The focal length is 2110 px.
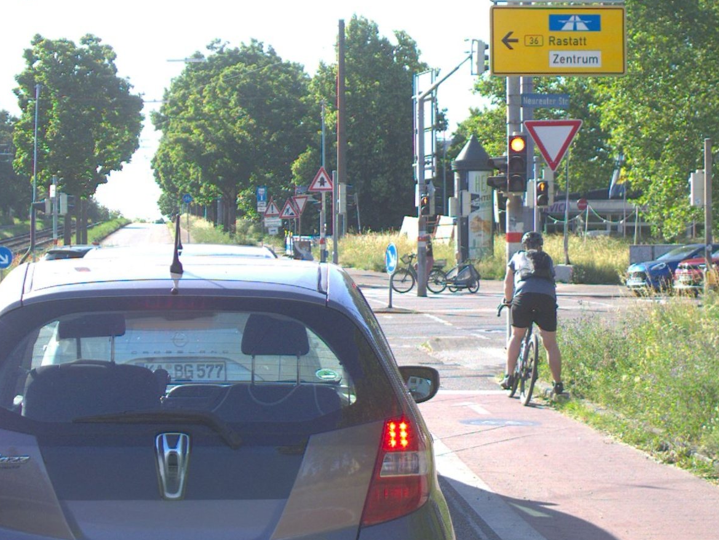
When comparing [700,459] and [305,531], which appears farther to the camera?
[700,459]

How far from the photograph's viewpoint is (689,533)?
39.0 feet

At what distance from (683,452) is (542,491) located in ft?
9.40

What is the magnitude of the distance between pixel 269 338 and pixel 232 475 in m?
1.59

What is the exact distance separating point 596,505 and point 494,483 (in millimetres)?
1184

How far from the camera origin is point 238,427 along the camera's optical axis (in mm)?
7299

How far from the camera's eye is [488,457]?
15.9 metres

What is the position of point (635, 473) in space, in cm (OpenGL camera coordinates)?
(198, -145, -1522)

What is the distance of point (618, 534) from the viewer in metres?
11.7

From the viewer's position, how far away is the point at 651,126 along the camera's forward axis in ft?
261

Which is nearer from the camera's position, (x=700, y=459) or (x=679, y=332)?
(x=700, y=459)

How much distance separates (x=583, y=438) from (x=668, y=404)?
84cm

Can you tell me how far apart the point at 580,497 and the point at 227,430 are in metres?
6.56

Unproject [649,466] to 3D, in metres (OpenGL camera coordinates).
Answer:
(2.12, -1.43, -15.52)

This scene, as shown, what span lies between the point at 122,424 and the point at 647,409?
11.3m

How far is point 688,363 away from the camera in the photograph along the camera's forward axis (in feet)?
63.4

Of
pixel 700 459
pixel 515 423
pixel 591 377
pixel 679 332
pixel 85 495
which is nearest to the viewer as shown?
pixel 85 495

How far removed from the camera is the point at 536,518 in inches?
492

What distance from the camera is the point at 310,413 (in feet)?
24.0

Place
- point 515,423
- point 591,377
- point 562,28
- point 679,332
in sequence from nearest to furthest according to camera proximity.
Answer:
1. point 515,423
2. point 591,377
3. point 679,332
4. point 562,28

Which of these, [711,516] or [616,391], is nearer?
[711,516]

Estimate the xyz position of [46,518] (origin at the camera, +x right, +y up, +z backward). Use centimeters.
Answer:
(-87, -68, -581)

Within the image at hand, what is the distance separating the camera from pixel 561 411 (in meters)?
20.2
